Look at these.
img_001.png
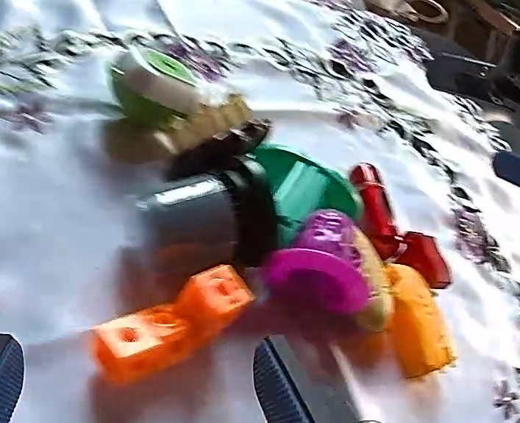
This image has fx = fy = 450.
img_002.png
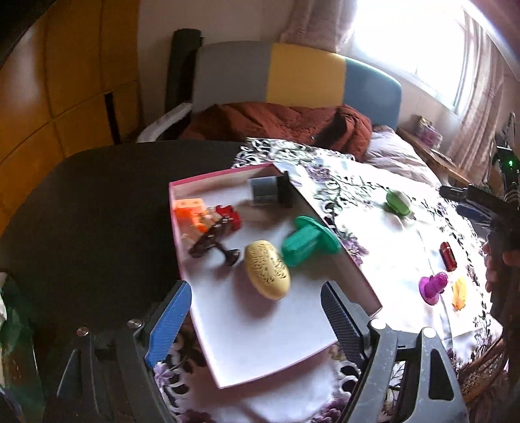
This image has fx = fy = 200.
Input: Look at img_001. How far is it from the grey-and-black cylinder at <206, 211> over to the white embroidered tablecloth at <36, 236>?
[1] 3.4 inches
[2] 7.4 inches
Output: 1
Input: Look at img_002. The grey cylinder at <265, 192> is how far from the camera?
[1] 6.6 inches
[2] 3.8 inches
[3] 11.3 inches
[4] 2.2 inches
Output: 3
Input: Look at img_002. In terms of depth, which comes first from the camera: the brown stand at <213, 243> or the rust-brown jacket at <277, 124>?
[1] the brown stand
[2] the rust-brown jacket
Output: 1
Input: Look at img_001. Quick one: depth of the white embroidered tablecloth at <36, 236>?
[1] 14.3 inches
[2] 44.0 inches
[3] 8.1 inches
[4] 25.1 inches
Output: 3
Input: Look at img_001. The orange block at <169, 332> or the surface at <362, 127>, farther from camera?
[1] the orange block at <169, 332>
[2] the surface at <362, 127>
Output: 2
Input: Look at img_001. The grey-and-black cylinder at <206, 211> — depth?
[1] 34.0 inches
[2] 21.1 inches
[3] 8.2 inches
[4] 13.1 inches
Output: 3
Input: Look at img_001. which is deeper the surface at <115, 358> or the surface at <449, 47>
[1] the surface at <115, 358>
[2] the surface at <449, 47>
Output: 2
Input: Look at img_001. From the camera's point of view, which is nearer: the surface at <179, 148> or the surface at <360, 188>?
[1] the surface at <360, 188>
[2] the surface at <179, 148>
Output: 2
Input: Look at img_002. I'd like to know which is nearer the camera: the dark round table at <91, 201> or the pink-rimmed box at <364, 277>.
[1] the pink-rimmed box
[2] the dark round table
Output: 1
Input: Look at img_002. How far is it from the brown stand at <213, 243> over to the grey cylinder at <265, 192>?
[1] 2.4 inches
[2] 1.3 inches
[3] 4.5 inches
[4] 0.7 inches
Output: 3
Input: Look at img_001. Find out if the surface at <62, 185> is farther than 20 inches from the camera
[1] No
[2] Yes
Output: 1
